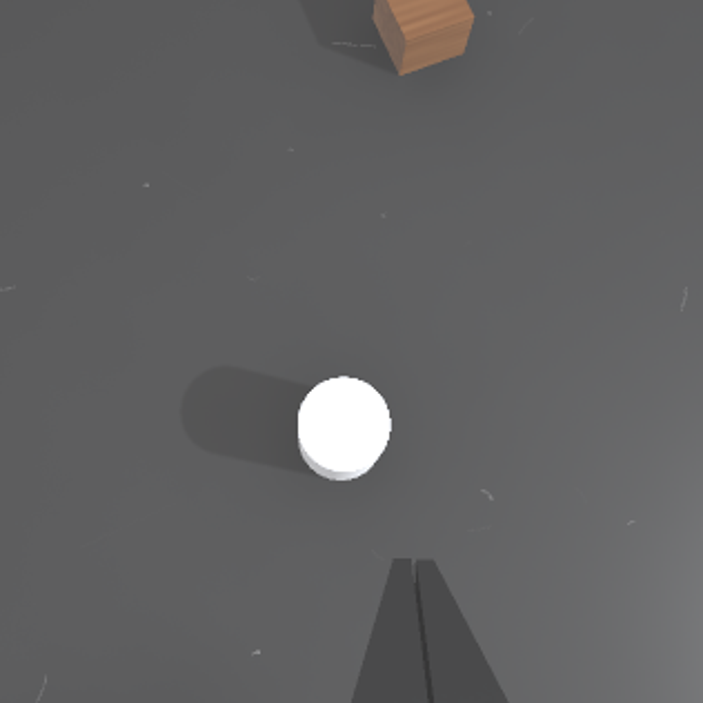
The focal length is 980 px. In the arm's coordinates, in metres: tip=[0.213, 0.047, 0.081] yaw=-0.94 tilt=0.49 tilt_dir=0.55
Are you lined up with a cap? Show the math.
Cap: pixel (343, 428)
Where the gripper would land: (372, 590)
Gap right in the image ≈ -0.010 m
Gap up in the image ≈ 0.036 m
Image right, in the arm's axes = (cos(yaw), sin(yaw)) = (cos(-0.94), sin(-0.94)) = (0.590, -0.808)
Image up, in the arm's axes = (-sin(yaw), cos(yaw)) = (0.808, 0.590)
Move = gap right * image right + gap up * image up = -0.010 * (0.590, -0.808) + 0.036 * (0.808, 0.590) = (0.023, 0.029) m
Goal = tip + move = (0.213, 0.047) + (0.023, 0.029) = (0.236, 0.076) m
Distance to move = sqrt(0.023^2 + 0.029^2) = 0.037 m
Lined up (within 0.02 m)? 0.037 >= 0.02, so no
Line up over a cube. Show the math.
Cube: pixel (421, 16)
Where the gripper would land: (372, 590)
Gap right in the image ≈ 0.008 m
Gap up in the image ≈ 0.148 m
Image right, in the arm's axes = (cos(yaw), sin(yaw)) = (cos(-0.94), sin(-0.94)) = (0.590, -0.808)
Image up, in the arm's axes = (-sin(yaw), cos(yaw)) = (0.808, 0.590)
Move = gap right * image right + gap up * image up = 0.008 * (0.590, -0.808) + 0.148 * (0.808, 0.590) = (0.124, 0.081) m
Goal = tip + move = (0.213, 0.047) + (0.124, 0.081) = (0.337, 0.128) m
Distance to move = sqrt(0.124^2 + 0.081^2) = 0.148 m
Already lined up (within 0.02 m)? 0.148 >= 0.02, so no
